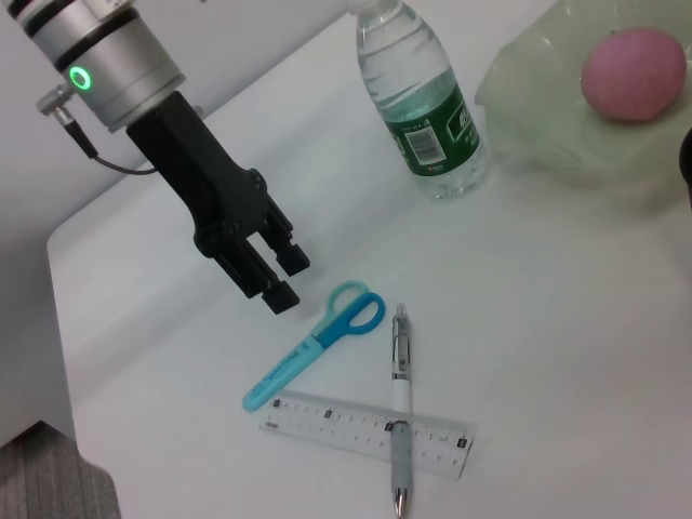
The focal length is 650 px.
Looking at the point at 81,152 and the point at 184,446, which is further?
the point at 81,152

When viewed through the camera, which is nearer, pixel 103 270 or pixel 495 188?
pixel 495 188

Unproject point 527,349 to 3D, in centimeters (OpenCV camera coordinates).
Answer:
(10.3, 5.3, 39.0)

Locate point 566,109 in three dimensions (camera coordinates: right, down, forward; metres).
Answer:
(0.162, -0.115, 0.502)

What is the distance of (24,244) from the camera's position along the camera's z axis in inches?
31.98

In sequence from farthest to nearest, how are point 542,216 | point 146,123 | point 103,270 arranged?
point 103,270, point 542,216, point 146,123

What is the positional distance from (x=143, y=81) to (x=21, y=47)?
17.19 inches

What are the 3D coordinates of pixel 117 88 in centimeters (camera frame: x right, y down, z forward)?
(-13.4, -9.8, 37.5)

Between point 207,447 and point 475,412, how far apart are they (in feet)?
0.632

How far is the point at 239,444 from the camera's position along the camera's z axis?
17.44 inches

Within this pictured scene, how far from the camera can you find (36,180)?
0.786 m

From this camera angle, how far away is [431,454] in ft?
1.210

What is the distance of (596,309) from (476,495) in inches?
5.10

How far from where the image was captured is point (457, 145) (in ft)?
1.565

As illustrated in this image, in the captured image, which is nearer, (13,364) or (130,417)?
(130,417)

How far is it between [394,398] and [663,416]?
150mm

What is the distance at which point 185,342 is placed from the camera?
0.546 meters

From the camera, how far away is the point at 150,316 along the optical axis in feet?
1.950

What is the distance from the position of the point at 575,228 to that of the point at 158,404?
0.334m

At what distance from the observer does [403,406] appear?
397mm

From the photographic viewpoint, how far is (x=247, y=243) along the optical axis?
0.427 metres

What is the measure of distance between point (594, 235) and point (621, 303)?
5.9cm

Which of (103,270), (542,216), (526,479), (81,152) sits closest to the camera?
(526,479)
